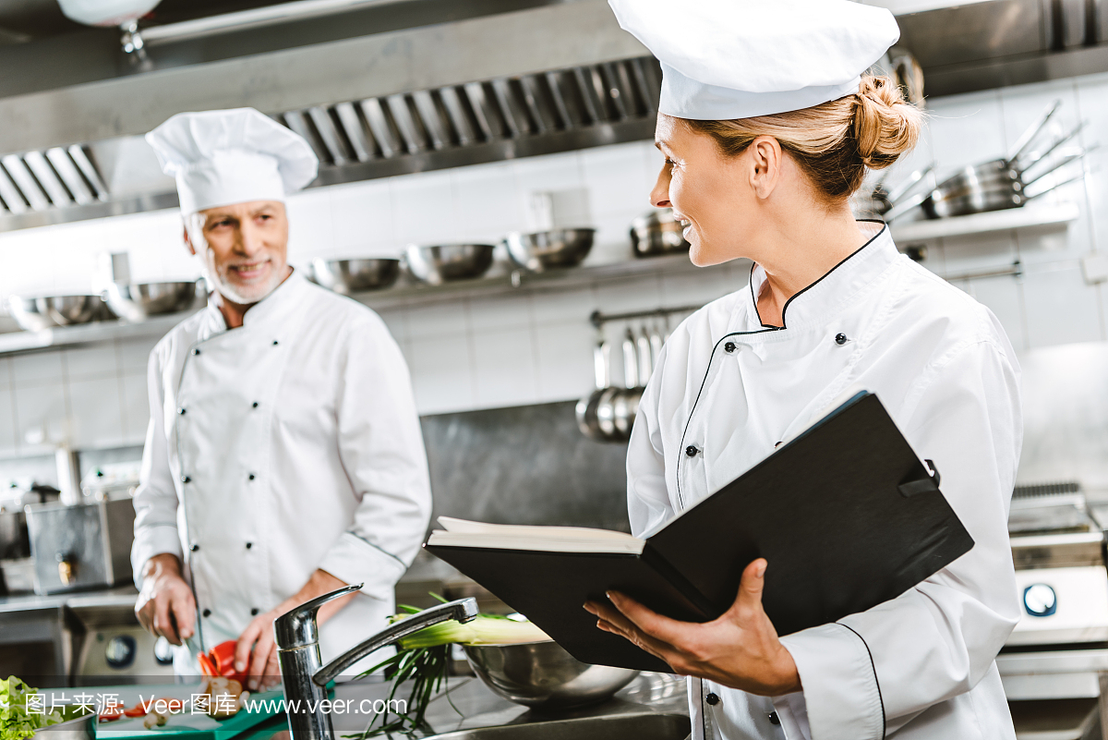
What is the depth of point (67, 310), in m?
3.471
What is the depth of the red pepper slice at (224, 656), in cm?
151.9
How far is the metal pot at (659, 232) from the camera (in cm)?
295.2
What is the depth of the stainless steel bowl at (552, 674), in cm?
122.9
